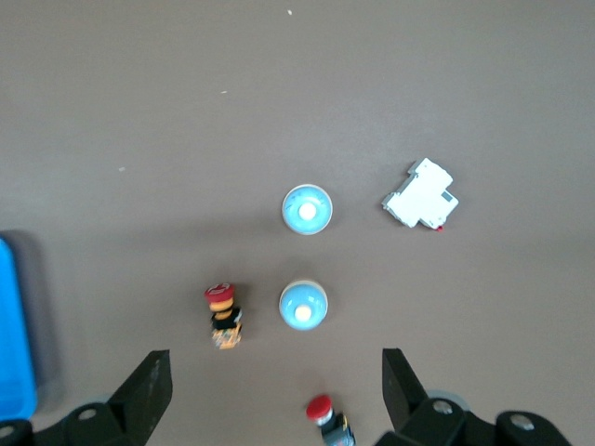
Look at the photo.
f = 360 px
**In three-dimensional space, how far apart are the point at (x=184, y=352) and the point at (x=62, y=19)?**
A straight line from the point at (x=184, y=352) to the point at (x=62, y=19) would be 46.3 centimetres long.

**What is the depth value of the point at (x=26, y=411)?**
Along the camera's viewing axis, the point at (x=26, y=411) is 47.7 centimetres out.

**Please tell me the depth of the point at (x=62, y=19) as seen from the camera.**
The z-distance from the camera to the point at (x=62, y=19) is 45.1 centimetres.

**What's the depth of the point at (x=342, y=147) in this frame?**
The point at (x=342, y=147) is at a depth of 46.2 centimetres.

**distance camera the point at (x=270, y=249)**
In this image, the depth of the point at (x=270, y=249) is roughly 48.0 centimetres.

